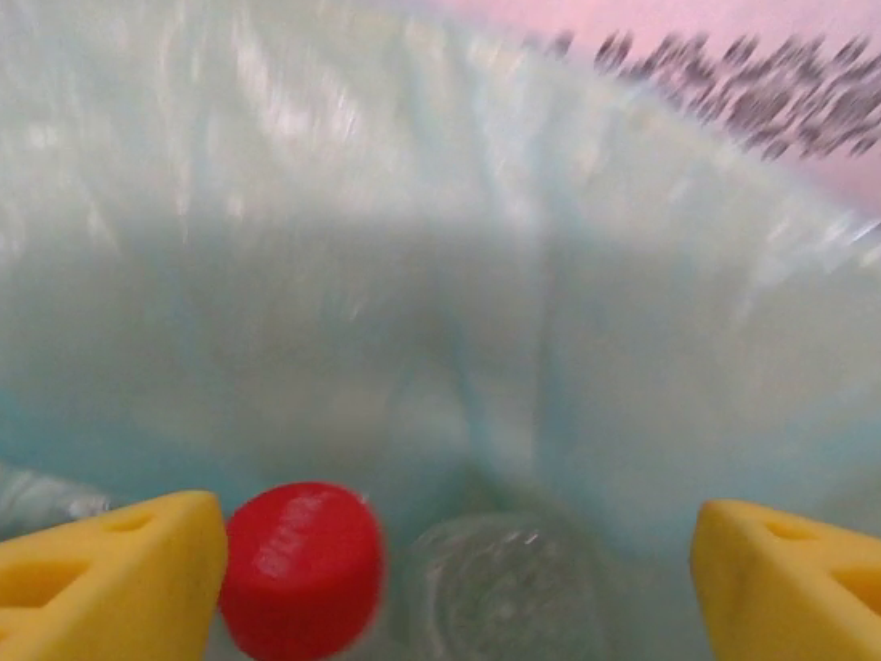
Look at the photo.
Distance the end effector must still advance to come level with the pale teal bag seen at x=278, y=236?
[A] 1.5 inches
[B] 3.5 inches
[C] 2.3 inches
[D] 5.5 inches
[C] 2.3 inches

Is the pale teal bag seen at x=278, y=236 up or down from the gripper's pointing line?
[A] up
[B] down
[A] up

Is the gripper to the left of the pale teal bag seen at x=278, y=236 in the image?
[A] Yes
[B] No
[B] No

